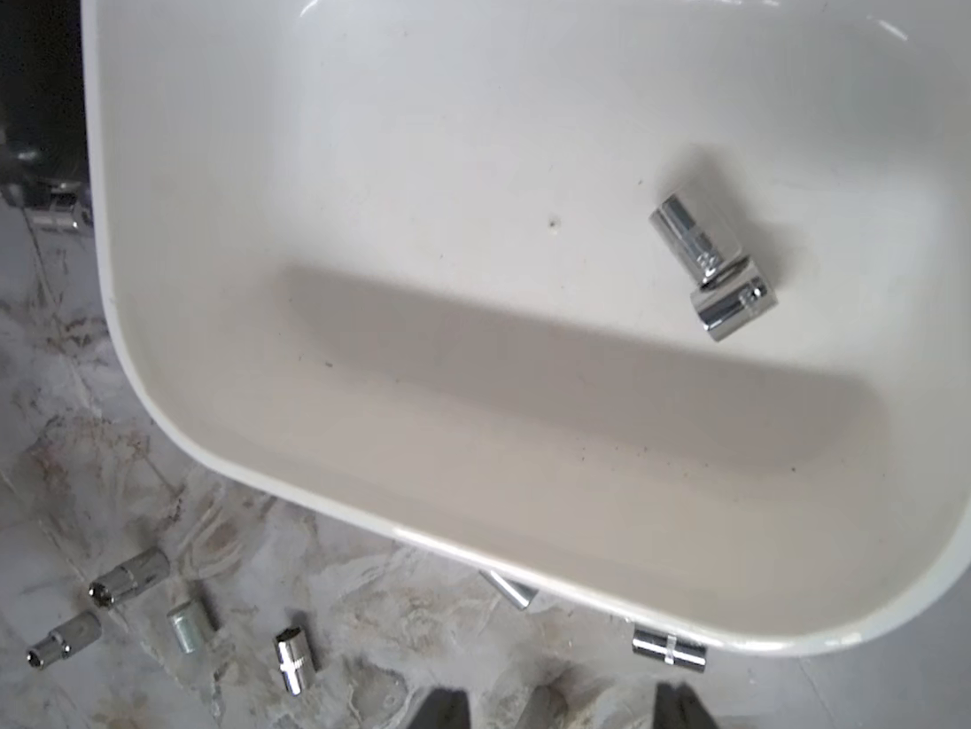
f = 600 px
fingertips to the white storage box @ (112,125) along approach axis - 12.0 cm
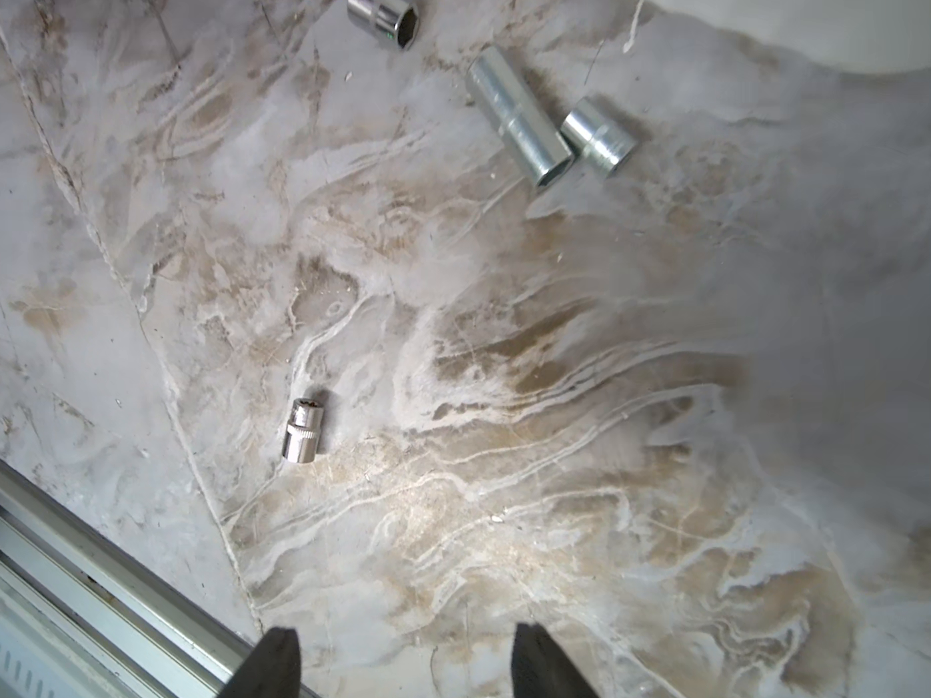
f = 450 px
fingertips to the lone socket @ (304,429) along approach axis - 11.4 cm
